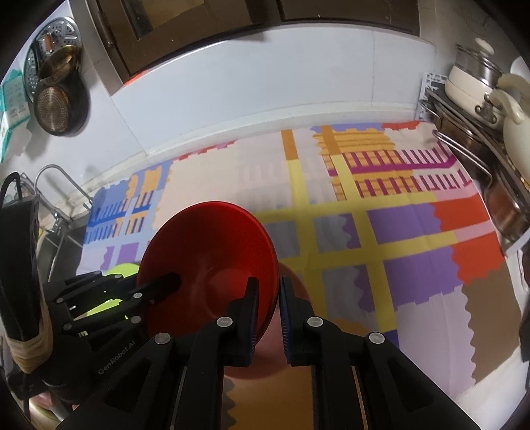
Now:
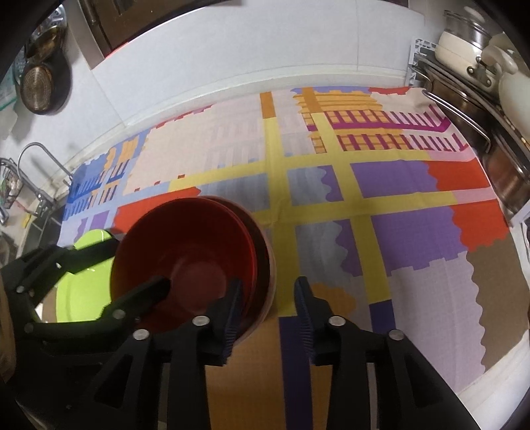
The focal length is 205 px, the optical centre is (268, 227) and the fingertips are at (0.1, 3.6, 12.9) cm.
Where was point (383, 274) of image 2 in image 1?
[391, 309]
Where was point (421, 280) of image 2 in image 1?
[422, 313]
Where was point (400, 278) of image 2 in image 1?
[405, 312]
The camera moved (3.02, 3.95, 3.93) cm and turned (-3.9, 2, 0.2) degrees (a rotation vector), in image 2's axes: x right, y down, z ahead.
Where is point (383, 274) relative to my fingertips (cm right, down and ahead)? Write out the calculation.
In image 1: (391, 309)
Lens distortion: too large to triangulate
Depth by eye ~ 17.5 cm
Right of the camera ~ 11.4 cm
Down from the camera ~ 4.6 cm
From the fingertips = (right, down, depth) - fingertips = (11.4, 4.6, 17.5) - (0.1, 3.6, 12.9) = (11.3, 1.0, 4.6) cm
Between the fingers? no
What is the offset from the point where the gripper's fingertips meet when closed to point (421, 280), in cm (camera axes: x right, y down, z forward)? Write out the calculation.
In image 1: (422, 313)
Lens distortion: too large to triangulate
Depth by eye ~ 16.2 cm
Right of the camera ~ 15.8 cm
Down from the camera ~ 5.5 cm
From the fingertips = (right, down, depth) - fingertips = (15.8, 5.5, 16.2) - (0.1, 3.6, 12.9) = (15.7, 1.9, 3.3) cm
Between the fingers? no
